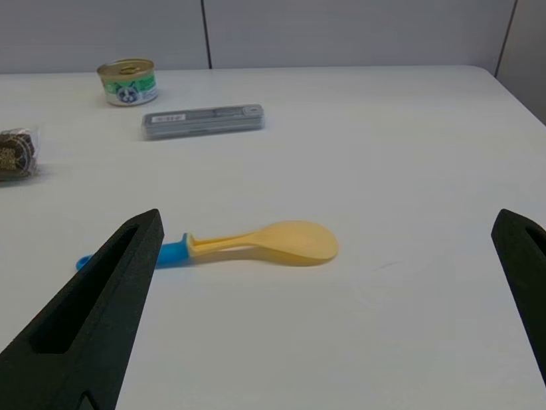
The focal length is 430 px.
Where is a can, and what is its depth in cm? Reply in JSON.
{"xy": [127, 75], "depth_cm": 57.1}
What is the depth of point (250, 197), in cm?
41.3
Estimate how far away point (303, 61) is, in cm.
69.1
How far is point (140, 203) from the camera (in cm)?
41.0
